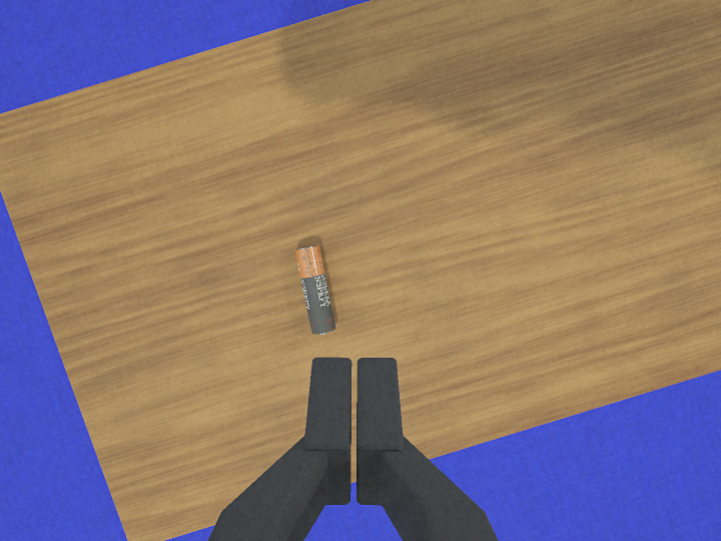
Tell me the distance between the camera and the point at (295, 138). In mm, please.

356

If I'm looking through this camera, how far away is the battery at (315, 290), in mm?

351

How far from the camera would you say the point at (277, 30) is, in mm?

350

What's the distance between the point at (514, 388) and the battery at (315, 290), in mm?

135

